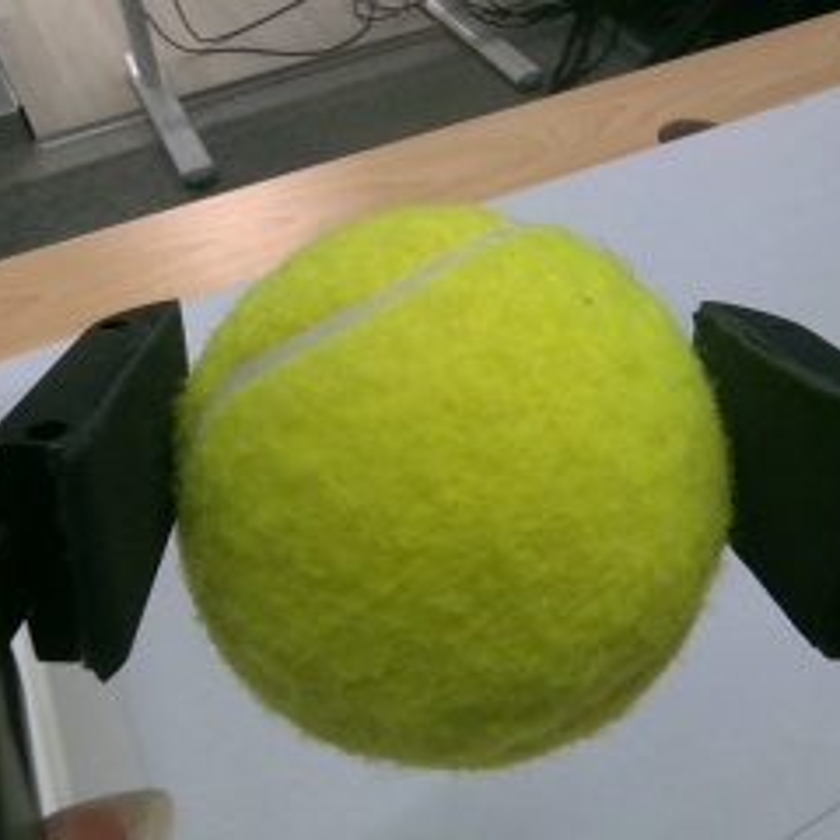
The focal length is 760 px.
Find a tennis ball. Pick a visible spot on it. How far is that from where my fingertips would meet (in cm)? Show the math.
Where the fingertips would meet: pixel (421, 387), depth ≈ 10.8 cm
Tennis ball: pixel (453, 456), depth ≈ 7.4 cm
Ahead = object depth − fingertip depth = 7.4 − 10.8 = -3.4 cm
Right of the fingertips ≈ 0.2 cm
Down from the fingertips ≈ 0.8 cm
Distance = √(ahead² + right² + down²) = √((-3.4)² + 0.2² + 0.8²) = 3.5 cm
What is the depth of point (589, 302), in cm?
8.3
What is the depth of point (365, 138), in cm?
165.6
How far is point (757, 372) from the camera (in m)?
0.09
